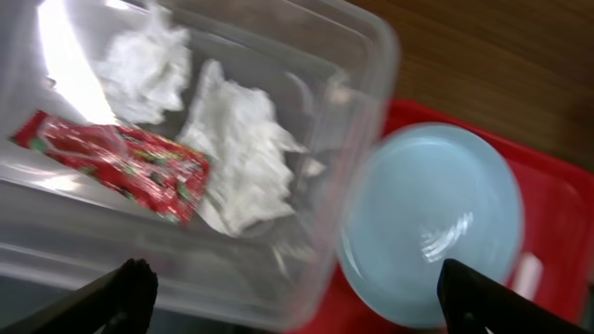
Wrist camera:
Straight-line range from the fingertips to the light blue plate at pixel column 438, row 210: nine inches.
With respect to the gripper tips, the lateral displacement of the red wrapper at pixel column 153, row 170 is four inches to the left.
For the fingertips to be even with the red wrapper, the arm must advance five inches.
